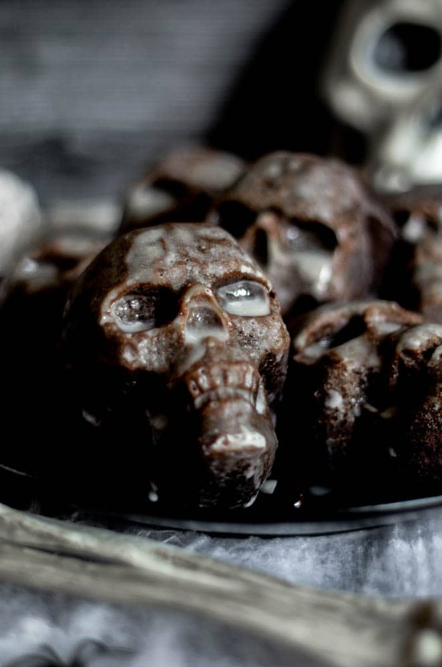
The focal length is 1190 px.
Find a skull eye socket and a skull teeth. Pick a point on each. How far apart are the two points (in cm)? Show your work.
Skull eye socket: at (144, 310), depth ≈ 29.2 cm
Skull teeth: at (224, 382), depth ≈ 27.6 cm
Offset across the image ≈ 2.6 cm
Depth offset = 29.2 - 27.6 = 1.6 cm
Total distance = sqrt(offset across the image^2 + depth offset^2) = sqrt(2.6^2 + 1.6^2) = 3.1 cm
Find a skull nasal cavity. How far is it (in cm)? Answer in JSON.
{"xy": [203, 324], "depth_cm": 28.8}
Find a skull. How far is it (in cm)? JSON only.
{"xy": [180, 359], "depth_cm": 28.1}
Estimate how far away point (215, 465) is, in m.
0.273
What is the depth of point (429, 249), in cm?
35.9
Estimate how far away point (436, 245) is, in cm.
36.0
